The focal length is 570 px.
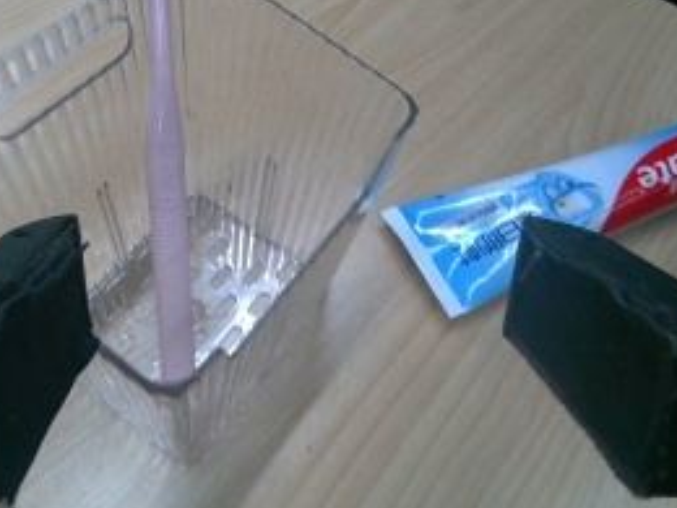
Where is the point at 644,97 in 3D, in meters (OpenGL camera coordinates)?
(0.178, 0.092, -0.358)

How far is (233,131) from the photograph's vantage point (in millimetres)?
215

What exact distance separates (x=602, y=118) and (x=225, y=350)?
29.8 centimetres

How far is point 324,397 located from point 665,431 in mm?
159

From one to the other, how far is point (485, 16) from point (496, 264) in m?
0.198

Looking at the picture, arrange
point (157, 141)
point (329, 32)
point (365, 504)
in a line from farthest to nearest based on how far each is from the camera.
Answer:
1. point (329, 32)
2. point (365, 504)
3. point (157, 141)

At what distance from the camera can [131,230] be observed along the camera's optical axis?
226mm

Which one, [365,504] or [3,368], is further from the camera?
[365,504]

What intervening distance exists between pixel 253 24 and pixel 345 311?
12.3cm

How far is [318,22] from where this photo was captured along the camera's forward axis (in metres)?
0.342

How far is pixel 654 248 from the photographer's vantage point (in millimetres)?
297

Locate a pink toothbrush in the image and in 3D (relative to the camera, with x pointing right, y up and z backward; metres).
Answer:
(162, 207), at (-0.055, 0.015, -0.172)

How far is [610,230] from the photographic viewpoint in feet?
0.900

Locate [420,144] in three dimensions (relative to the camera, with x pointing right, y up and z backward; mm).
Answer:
(42, 57, -305)

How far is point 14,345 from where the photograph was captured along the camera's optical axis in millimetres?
70

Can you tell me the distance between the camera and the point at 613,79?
36.3cm

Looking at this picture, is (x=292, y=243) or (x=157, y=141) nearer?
(x=157, y=141)

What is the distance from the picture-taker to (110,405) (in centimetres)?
20.0

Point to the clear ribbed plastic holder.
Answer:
(303,181)
